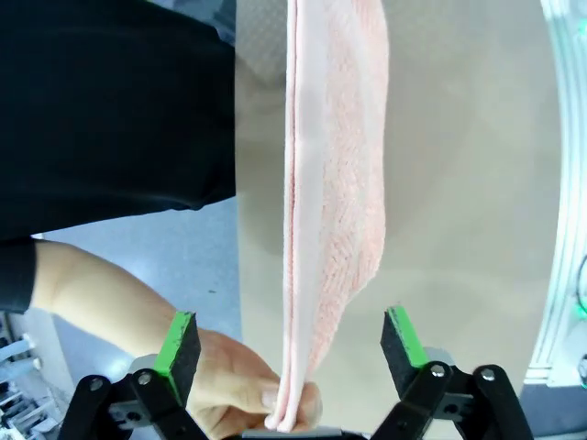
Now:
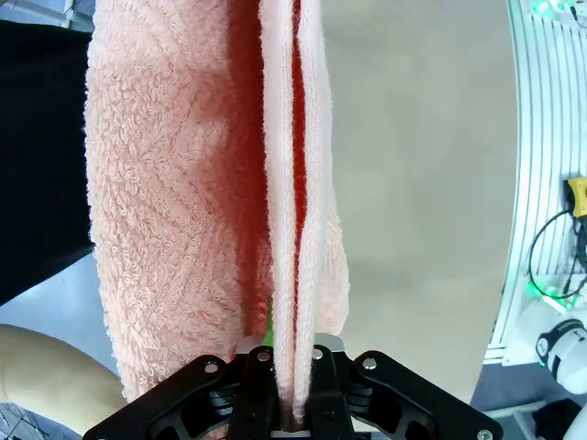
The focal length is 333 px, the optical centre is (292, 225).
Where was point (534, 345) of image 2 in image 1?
[577, 366]
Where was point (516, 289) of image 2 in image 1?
[565, 309]
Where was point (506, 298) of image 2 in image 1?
[555, 317]
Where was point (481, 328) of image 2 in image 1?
[524, 344]
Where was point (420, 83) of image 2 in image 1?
[469, 110]
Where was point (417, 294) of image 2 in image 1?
[465, 308]
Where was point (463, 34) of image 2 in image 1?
[508, 61]
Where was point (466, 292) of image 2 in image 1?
[511, 309]
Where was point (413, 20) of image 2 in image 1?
[461, 50]
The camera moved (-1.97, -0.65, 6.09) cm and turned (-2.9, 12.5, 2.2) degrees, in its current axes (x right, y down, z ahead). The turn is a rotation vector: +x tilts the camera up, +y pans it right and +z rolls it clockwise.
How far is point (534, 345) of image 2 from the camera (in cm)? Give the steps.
Same point in image 1: (577, 366)
Lens distortion: too large to triangulate
Depth: about 56.0 cm
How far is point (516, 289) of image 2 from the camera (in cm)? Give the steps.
Same point in image 1: (565, 309)
Lens distortion: too large to triangulate
Depth: about 63.0 cm
